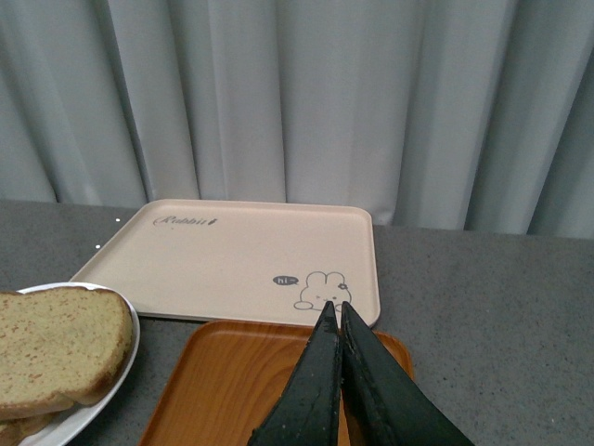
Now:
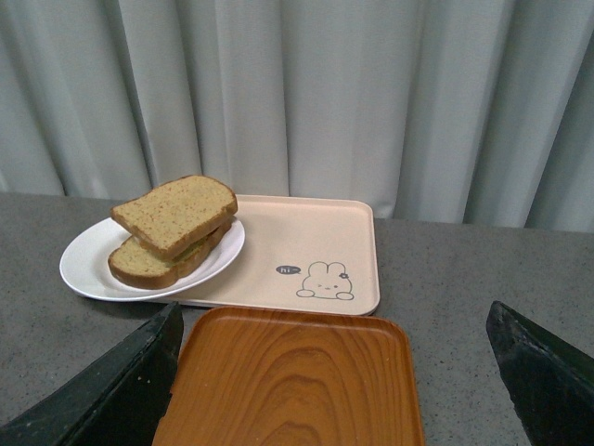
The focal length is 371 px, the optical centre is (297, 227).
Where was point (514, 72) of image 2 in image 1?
[517, 76]
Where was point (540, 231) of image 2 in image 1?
[543, 238]
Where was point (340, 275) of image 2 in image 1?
[338, 286]
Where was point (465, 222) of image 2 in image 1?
[466, 229]
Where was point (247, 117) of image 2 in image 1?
[242, 122]
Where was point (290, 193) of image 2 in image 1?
[286, 199]
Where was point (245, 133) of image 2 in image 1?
[241, 139]
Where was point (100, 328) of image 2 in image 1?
hidden
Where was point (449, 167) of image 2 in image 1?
[450, 173]
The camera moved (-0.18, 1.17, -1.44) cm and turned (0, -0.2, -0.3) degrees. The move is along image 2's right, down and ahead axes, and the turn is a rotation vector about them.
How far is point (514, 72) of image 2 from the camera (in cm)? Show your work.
In image 1: (517, 76)
Lens distortion: small
With the camera's turn undone = (517, 76) rotated by (0, 0.2, 0.3) degrees = (520, 77)
Parallax in x = 520 - 514 = 6 px, too small to triangulate
Depth by eye ≈ 50.0 cm
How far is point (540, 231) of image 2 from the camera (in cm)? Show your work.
In image 1: (543, 238)
Lens distortion: small
With the camera's turn undone = (543, 238) rotated by (0, 0.2, 0.3) degrees = (545, 239)
Parallax in y = 239 - 231 = 8 px, too small to triangulate
Depth by eye ≈ 57.4 cm
